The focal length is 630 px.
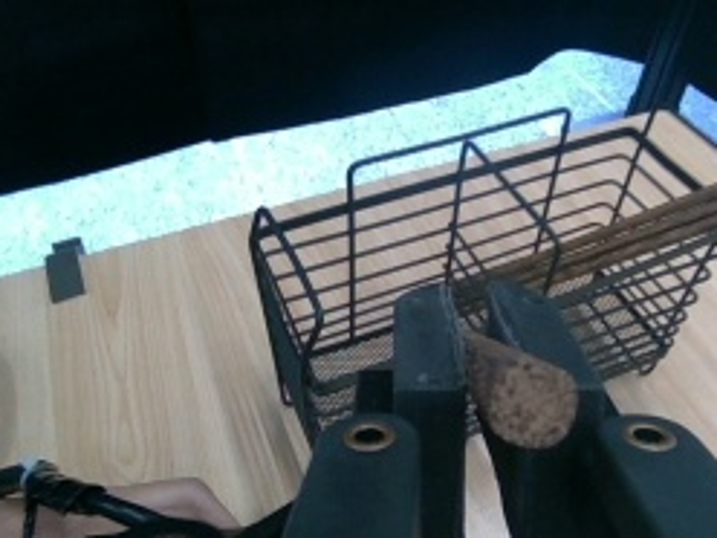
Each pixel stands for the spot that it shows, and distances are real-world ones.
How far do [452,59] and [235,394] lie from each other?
116.8cm

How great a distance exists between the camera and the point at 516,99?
1.69m

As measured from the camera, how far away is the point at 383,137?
62.57 inches

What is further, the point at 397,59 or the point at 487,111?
the point at 487,111

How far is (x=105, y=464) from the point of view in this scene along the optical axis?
1.105 ft

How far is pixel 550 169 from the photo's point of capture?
1.658 ft

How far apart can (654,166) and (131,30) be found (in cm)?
88.7

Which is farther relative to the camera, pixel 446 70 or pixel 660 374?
pixel 446 70

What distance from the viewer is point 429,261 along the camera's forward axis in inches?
16.58

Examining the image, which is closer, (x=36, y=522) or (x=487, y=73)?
(x=36, y=522)

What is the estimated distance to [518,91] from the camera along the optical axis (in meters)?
1.72

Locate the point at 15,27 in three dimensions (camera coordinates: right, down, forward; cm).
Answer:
(-51.1, -36.2, 100.6)

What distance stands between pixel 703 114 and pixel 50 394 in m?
1.68

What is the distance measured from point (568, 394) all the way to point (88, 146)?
4.073ft

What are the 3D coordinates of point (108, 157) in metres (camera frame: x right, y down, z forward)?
(-0.460, -0.205, 1.219)

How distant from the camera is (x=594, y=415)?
74 mm

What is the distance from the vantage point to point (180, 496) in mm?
240

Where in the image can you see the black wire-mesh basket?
[380,264]
